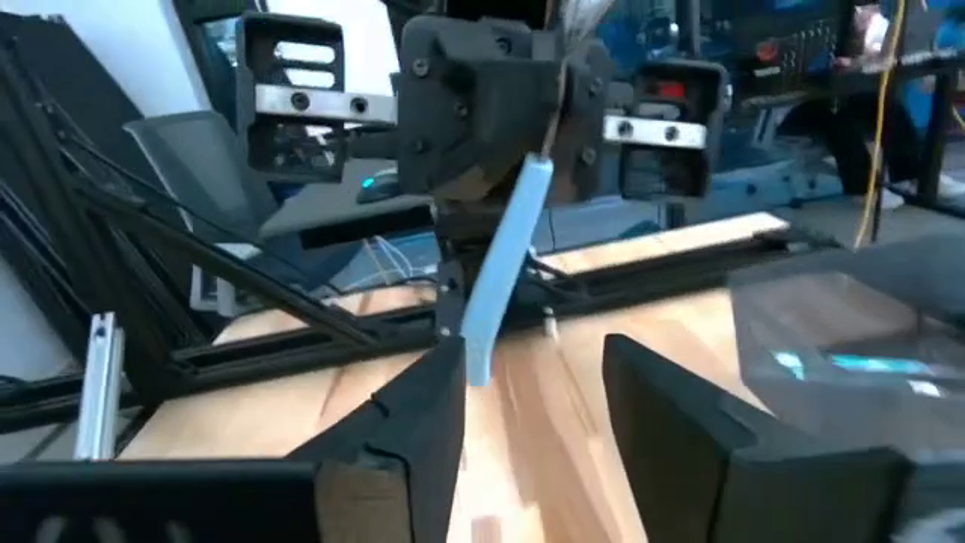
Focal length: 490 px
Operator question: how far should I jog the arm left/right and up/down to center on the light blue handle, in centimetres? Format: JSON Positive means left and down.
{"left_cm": 0.5, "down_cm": -1.4}

